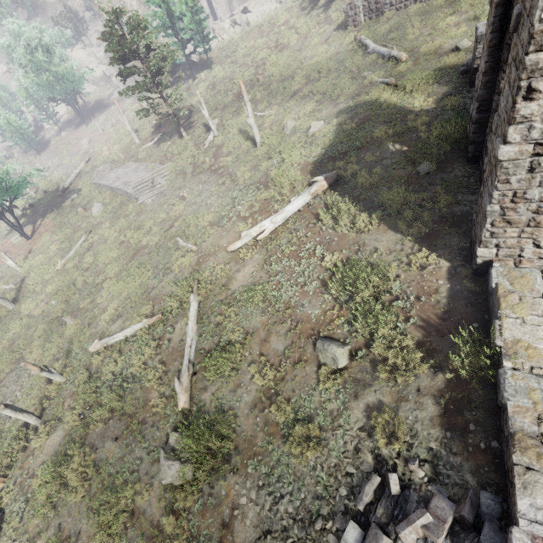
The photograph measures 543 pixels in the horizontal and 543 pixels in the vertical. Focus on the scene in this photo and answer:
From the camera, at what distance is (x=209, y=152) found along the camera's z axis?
70.1ft

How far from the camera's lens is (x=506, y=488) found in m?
4.51

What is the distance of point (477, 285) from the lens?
6.96m

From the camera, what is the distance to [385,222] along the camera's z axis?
9.55 metres

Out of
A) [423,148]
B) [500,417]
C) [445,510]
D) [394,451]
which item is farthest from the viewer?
[423,148]

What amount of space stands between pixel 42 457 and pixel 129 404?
4.18 metres

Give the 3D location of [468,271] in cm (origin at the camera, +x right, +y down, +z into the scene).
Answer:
(543, -1, 747)

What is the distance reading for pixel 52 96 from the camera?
146 feet

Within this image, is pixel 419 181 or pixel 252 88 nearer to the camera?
pixel 419 181

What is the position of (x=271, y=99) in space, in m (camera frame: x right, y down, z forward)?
(0.03, -13.27, 20.97)

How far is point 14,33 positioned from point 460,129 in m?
123

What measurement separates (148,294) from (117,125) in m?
39.2

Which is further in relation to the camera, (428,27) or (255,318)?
(428,27)

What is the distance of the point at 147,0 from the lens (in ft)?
94.8

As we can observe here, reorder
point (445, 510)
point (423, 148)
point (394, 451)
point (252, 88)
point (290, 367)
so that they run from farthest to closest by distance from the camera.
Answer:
point (252, 88)
point (423, 148)
point (290, 367)
point (394, 451)
point (445, 510)

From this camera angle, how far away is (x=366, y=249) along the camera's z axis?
927 cm

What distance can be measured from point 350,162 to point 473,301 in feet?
24.5

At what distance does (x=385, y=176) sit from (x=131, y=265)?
14415mm

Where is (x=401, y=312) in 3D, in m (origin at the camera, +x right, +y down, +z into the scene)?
(3.66, 1.16, 7.64)

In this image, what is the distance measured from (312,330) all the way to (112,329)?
9.64m

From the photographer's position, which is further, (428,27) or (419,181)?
(428,27)

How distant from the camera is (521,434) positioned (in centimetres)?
438

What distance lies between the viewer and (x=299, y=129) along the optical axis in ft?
54.0
